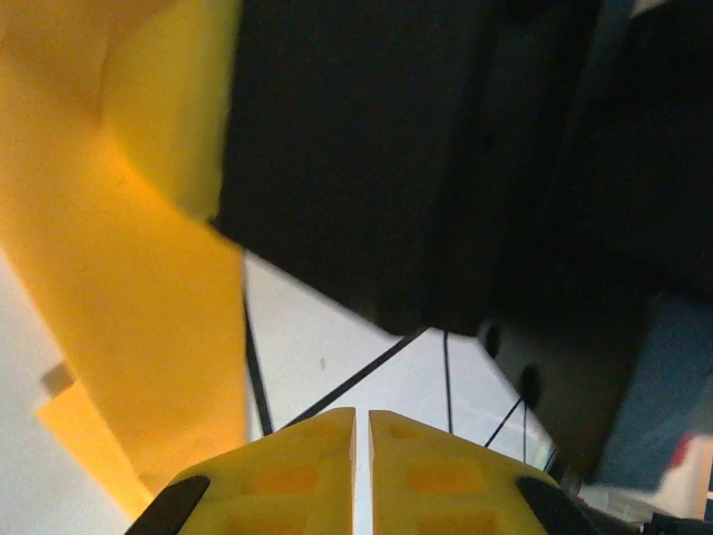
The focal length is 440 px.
Along the optical axis, the spot at pixel <309, 357> is offset behind the spot at pixel <242, 195> by 7.2 centimetres.
The distance from the camera to the spot at pixel <301, 483> is 7.3 centimetres.
The straight-line distance between the spot at pixel <188, 69> and the paper at <133, 278> is 5.0 centimetres.
The spot at pixel <230, 259> and the spot at pixel <301, 483> are 5.7 centimetres apart.
A string stretched from the spot at pixel <242, 195> to the spot at pixel <299, 156> would measure 1.0 centimetres.
Given the spot at pixel <299, 156> and the spot at pixel <230, 259>, the farther one from the lens is the spot at pixel <230, 259>.
The paper at <133, 278> is at a depth of 9.2 centimetres.
